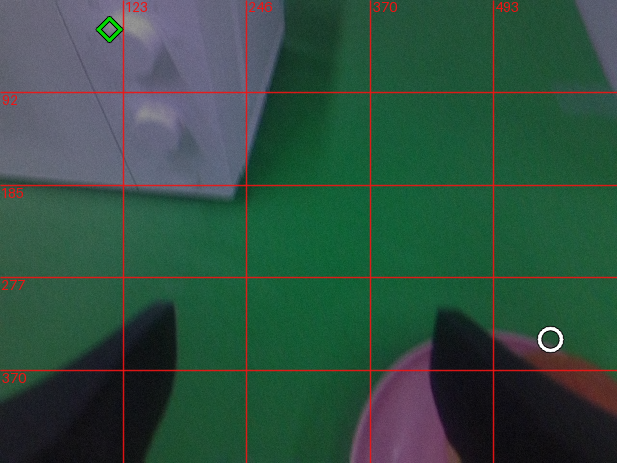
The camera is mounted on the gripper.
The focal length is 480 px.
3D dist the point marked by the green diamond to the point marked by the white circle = 378mm
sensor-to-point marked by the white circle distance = 370mm
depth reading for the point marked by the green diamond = 299mm
